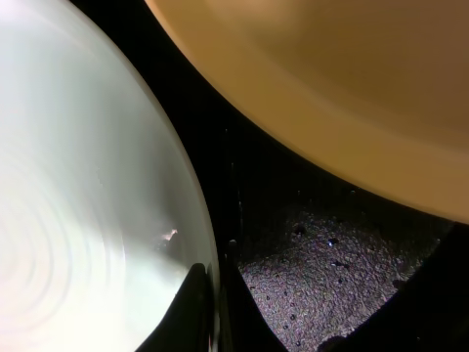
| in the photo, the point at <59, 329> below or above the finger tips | below |
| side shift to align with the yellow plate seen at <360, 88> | 3.5cm to the right |
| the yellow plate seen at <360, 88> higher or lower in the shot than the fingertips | higher |
